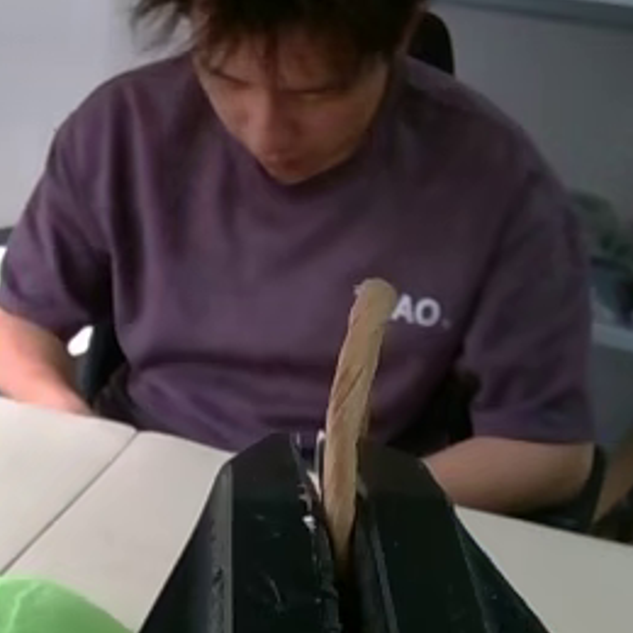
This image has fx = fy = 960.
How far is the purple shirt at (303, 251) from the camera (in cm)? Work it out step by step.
Real size ≈ 54.4 cm
Edges: (5, 257), (579, 246)
Size in the image = √((579 - 5)² + (257 - 246)²) = 574 px
Depth = focal length × real size / size in the image = 960 × 54.4 / 574 = 91.0 cm
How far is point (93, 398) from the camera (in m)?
0.990
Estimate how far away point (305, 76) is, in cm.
67.9
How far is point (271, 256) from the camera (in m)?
0.834
